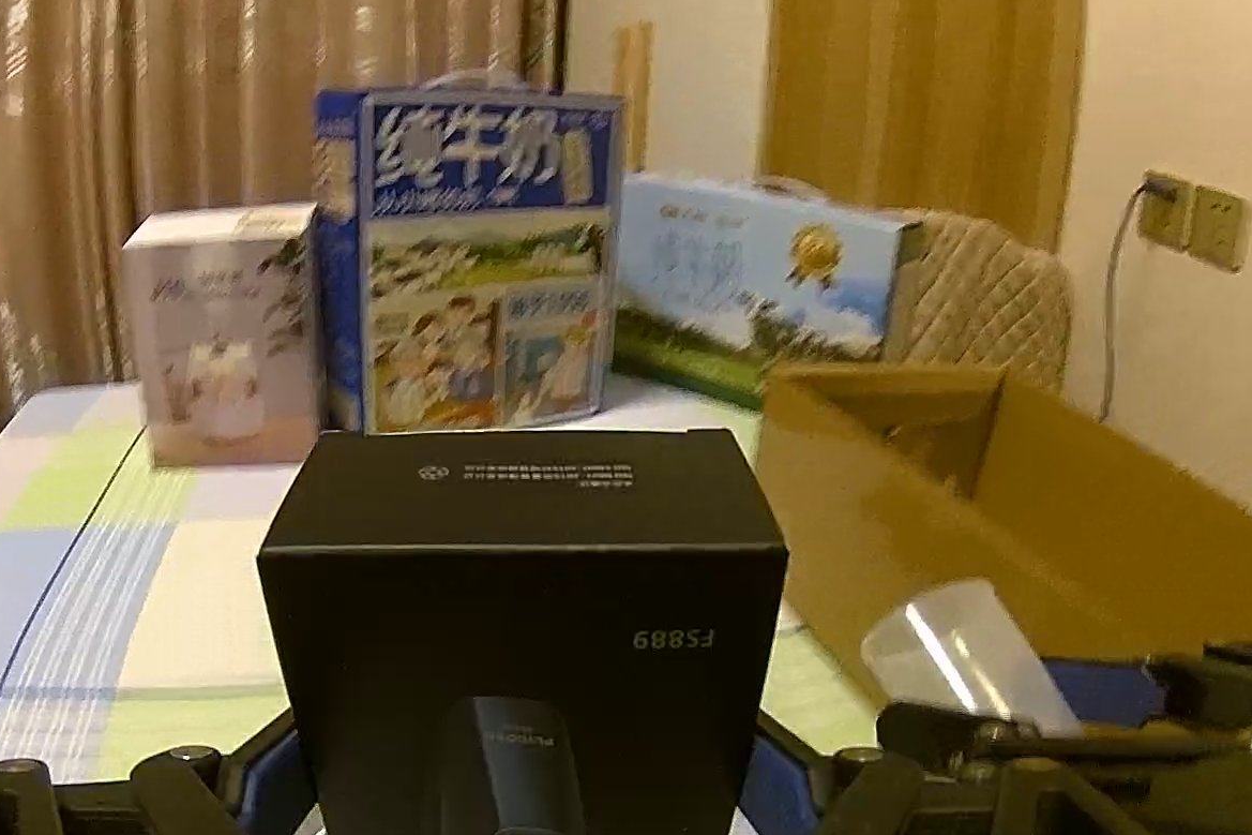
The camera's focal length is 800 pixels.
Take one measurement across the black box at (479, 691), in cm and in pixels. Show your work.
True size ≈ 6.5 cm
Opposite edges: (288, 691), (760, 691)
Size in the image = 760 − 288 = 472 px
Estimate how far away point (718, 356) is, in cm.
73.8
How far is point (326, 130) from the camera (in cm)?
52.2
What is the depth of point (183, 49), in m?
1.25
